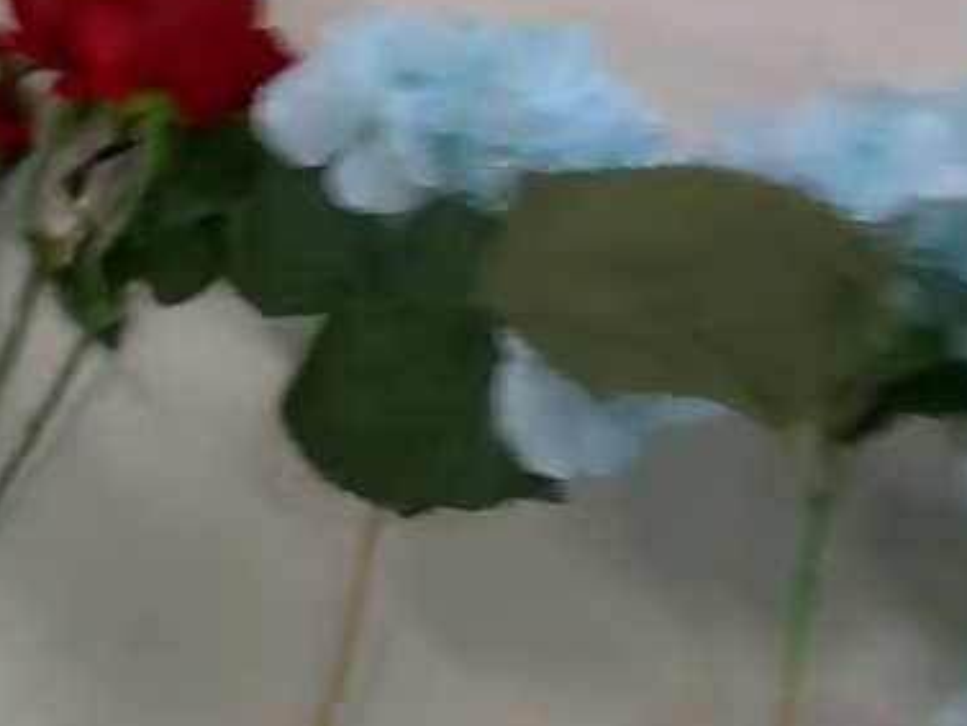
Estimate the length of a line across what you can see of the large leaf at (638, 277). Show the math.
Physical size ≈ 8.5 cm
Endpoints: (495, 250), (878, 322)
Size in the image = √((878 − 495)² + (322 − 250)²) = 390 px
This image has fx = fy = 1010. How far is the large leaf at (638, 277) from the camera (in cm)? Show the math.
Depth = focal length × physical size / size in the image = 1010 × 8.5 / 390 = 22.0 cm
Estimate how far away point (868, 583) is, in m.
0.296
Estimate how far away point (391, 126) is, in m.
0.312
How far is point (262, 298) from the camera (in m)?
0.359
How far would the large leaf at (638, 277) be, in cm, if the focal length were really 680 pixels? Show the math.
Depth = focal length × physical size / size in the image = 680 × 8.5 / 390 = 14.8 cm
